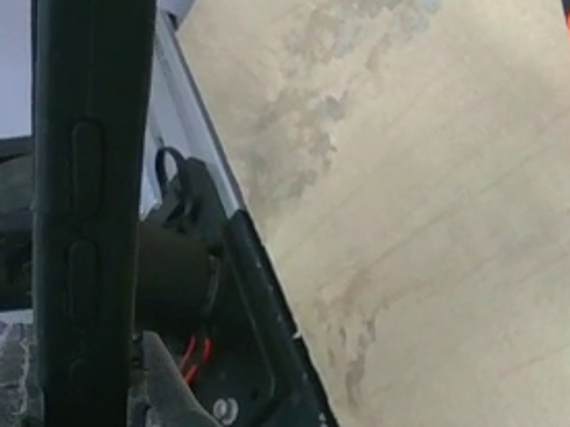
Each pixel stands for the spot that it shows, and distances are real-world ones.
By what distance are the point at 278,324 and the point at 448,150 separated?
0.121 m

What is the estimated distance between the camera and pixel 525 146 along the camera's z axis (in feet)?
1.230

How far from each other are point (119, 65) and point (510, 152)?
31.0cm

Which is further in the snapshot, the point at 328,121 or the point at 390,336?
the point at 328,121

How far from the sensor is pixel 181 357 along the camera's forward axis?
0.498 meters

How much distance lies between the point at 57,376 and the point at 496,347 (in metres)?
0.278

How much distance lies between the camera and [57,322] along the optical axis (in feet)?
0.318

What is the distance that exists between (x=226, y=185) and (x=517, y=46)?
0.670 ft

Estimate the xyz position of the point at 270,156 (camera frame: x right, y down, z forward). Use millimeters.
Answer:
(-10, -32, 522)

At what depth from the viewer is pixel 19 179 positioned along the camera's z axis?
1.416ft

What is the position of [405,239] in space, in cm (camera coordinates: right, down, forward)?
(5.0, 1.2, 41.3)

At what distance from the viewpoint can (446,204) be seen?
0.399 metres

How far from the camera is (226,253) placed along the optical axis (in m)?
0.505

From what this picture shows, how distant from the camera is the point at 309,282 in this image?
458 millimetres

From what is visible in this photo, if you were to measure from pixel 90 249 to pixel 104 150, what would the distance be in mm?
11

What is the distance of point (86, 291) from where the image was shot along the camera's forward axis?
0.315ft

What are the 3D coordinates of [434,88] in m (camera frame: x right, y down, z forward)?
(0.064, -0.056, 0.429)

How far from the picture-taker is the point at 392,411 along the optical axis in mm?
386

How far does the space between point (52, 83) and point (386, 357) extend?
0.327 metres
